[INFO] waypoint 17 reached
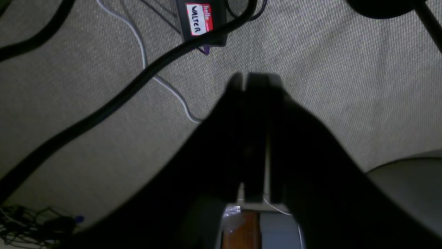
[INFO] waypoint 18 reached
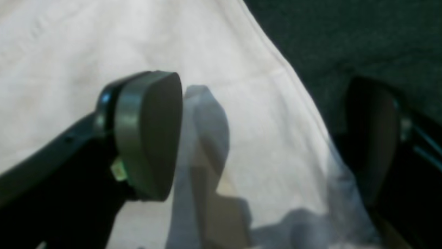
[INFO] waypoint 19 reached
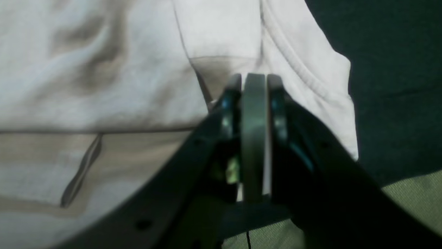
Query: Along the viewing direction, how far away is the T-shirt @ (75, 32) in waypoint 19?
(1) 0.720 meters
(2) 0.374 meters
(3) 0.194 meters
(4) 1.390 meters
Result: 3
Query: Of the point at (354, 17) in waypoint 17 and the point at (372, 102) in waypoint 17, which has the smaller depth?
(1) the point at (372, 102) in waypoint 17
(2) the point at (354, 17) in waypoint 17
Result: 2
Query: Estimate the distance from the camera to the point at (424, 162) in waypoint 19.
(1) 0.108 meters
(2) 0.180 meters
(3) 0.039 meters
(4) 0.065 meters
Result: 2
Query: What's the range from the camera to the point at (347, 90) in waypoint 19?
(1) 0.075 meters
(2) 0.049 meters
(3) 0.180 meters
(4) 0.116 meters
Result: 3
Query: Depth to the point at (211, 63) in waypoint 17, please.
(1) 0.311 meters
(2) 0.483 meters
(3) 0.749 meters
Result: 3
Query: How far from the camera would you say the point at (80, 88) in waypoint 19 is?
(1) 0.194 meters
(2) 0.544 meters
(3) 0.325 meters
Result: 1
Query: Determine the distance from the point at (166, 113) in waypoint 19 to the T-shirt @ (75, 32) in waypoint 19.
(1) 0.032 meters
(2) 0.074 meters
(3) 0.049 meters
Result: 2
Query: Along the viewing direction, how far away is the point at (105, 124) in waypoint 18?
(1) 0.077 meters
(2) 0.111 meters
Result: 1
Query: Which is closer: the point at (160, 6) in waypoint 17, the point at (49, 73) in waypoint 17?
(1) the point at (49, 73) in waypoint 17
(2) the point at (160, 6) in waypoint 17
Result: 2
